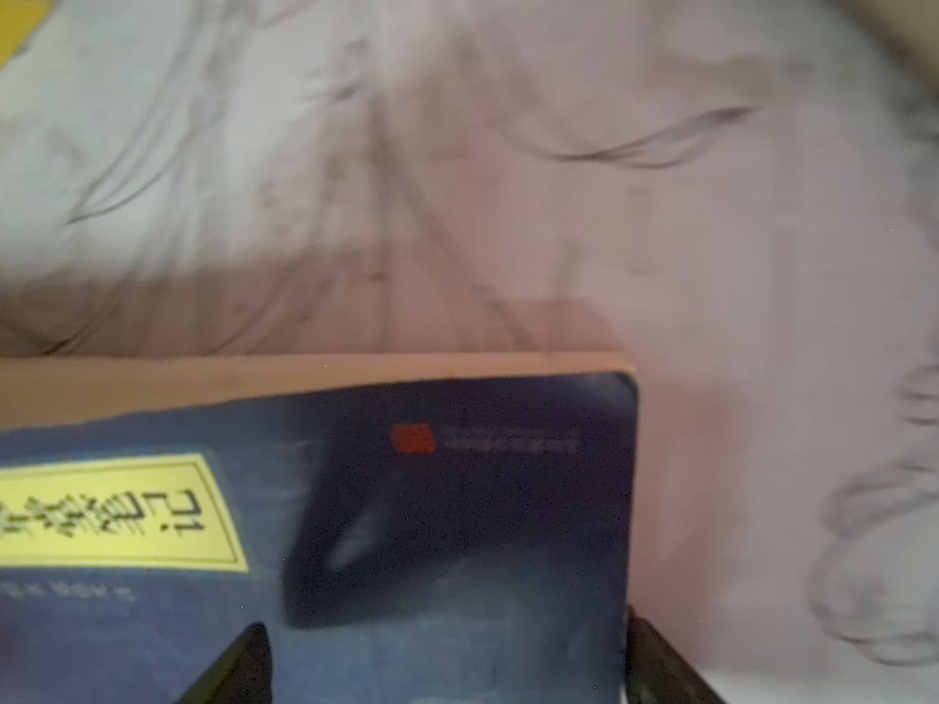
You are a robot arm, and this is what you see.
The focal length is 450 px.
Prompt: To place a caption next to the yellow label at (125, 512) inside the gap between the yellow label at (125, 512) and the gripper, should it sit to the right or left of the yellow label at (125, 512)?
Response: Right.

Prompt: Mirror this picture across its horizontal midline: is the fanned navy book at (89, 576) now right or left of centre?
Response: Left.

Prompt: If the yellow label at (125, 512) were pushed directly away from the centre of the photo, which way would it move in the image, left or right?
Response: Left.

